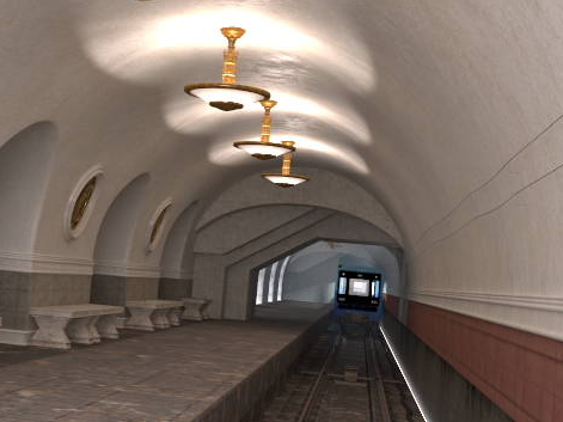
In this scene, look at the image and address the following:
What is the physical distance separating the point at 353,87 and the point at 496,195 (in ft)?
15.8

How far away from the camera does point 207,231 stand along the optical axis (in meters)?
27.5

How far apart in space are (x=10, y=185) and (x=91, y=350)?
248 cm

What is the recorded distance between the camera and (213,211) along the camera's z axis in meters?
26.6

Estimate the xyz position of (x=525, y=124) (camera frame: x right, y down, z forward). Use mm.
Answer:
(1554, -554, 6955)

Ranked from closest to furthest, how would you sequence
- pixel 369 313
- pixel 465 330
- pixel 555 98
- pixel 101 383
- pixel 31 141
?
pixel 555 98
pixel 101 383
pixel 465 330
pixel 31 141
pixel 369 313

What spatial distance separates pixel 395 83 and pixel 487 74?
3874 millimetres

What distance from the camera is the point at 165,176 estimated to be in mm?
20056

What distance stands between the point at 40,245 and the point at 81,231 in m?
1.72

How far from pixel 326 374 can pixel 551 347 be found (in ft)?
60.4

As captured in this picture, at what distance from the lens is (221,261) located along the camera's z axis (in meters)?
28.2

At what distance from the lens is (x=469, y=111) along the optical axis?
8855 millimetres

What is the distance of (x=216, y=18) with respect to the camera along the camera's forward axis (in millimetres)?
11729

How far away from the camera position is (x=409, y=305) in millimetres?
26098

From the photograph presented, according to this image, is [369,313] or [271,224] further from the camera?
[369,313]

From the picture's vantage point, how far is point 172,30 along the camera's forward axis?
12065 mm

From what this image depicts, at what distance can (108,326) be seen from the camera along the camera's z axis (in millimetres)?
17028

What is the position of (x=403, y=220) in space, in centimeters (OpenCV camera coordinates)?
(255, 20, 2273)

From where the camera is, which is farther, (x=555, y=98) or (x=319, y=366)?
(x=319, y=366)

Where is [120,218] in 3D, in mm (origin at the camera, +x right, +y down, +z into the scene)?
(-3071, 138, 19999)

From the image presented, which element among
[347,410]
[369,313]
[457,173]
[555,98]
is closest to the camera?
[555,98]

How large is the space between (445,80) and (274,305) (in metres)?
39.3

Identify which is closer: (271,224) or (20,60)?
(20,60)
